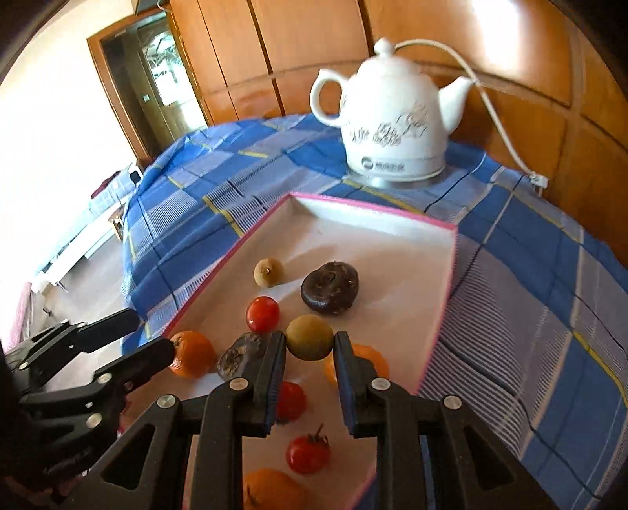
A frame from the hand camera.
<question>Measure the tan longan @ (309, 337) to the pink-rimmed tray @ (440, 318), straight line. I need it in mm.</question>
<answer>Around 89 millimeters.</answer>
<question>Which is farther from the spot the photo was taken from, the pink-rimmed tray @ (440, 318) or the tan longan @ (309, 337)?</question>
<answer>The pink-rimmed tray.</answer>
<question>farther from camera: the spot at pixel (313, 101) or the spot at pixel (456, 425)?</question>
<answer>The spot at pixel (313, 101).</answer>
<question>The spot at pixel (309, 418) and the spot at pixel (233, 237): which one is nearer to the camera?</question>
<answer>The spot at pixel (309, 418).</answer>
<question>What's the distance from my viewpoint to the spot at pixel (416, 355) (mm)?</question>
<answer>Around 152 millimeters.</answer>
<question>Out of the spot at pixel (366, 275) and the spot at pixel (142, 108), which one is the farther away?</question>
<answer>The spot at pixel (142, 108).</answer>
